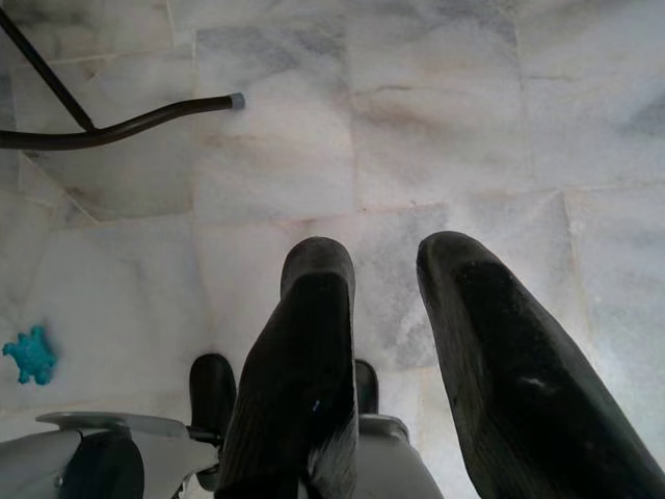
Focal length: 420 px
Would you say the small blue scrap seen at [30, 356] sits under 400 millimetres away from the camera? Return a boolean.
False
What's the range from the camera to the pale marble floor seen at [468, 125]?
673 millimetres.
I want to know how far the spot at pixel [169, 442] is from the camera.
417 millimetres.
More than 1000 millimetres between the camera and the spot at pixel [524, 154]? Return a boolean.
False
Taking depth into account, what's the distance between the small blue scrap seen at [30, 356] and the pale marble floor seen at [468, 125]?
777 millimetres.
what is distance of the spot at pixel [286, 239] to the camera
665 millimetres.
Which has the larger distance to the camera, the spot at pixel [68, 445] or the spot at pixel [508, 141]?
The spot at pixel [508, 141].
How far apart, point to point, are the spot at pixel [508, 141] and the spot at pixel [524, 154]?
31 millimetres.
